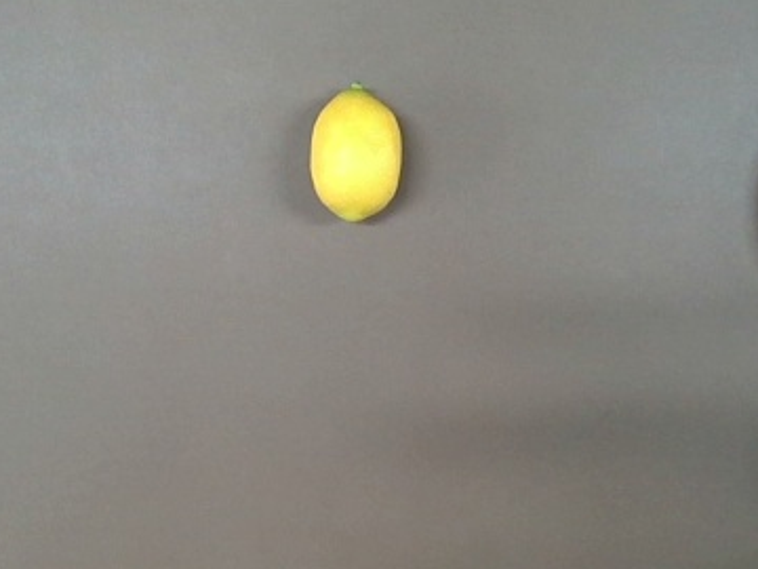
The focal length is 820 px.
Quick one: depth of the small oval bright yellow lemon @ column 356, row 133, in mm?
roughly 539 mm
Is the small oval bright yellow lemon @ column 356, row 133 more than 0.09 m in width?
no
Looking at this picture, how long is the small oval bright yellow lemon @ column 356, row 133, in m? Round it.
roughly 0.09 m
